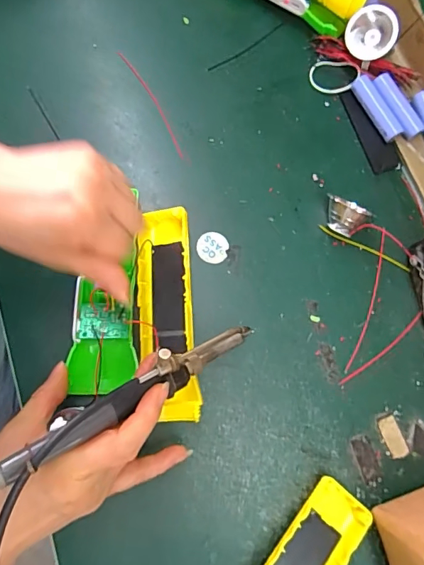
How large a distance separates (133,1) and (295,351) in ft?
1.235

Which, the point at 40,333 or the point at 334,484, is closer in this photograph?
the point at 334,484

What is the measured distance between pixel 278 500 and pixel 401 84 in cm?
37.8

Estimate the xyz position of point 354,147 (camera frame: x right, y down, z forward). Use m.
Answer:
(0.133, -0.127, 0.399)

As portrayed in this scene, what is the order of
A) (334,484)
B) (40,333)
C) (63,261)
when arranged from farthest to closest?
(40,333) > (334,484) > (63,261)

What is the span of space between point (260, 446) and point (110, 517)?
12.1 cm

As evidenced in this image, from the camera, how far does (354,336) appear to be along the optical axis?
366 mm

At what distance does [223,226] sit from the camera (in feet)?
1.233

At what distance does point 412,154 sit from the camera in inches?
15.72

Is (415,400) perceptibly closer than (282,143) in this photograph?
Yes

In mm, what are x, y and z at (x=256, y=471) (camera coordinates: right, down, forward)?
(34, 141, 343)

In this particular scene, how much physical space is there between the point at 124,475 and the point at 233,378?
0.106m

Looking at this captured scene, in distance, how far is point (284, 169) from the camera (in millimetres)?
391

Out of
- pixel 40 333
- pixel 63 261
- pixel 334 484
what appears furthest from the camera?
pixel 40 333

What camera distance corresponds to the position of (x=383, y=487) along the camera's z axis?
0.346 metres

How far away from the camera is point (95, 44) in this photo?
1.324 ft

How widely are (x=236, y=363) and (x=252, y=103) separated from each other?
0.242m

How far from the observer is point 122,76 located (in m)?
0.398

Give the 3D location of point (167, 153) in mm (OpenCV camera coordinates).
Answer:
(-40, -120, 392)

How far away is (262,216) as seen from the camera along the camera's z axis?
0.382m

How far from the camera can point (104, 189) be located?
24.1cm

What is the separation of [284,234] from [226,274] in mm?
63

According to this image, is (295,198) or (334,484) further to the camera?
(295,198)
